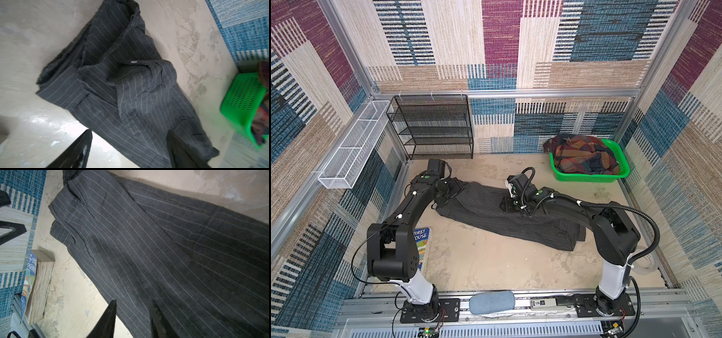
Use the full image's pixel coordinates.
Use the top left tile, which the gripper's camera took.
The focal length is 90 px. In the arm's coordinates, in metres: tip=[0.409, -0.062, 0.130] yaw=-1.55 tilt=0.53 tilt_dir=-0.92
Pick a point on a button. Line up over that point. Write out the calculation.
Button: pixel (133, 61)
Going straight down, the gripper lands at: (106, 101)
Error right in the image: about 0.043 m
Error up in the image: about 0.071 m
Image right, in the arm's axes = (cos(yaw), sin(yaw)) = (cos(-1.55), sin(-1.55)) = (0.021, -1.000)
Image up, in the arm's axes = (-sin(yaw), cos(yaw)) = (1.000, 0.021)
Move = error right * image right + error up * image up = 0.043 * (0.021, -1.000) + 0.071 * (1.000, 0.021) = (0.072, -0.042) m
Goal = tip + move = (0.409, -0.062) + (0.072, -0.042) = (0.481, -0.104) m
Distance to move = sqrt(0.072^2 + (-0.042)^2) = 0.083 m
Lined up before moving (within 0.02 m)? 0.083 >= 0.02, so no
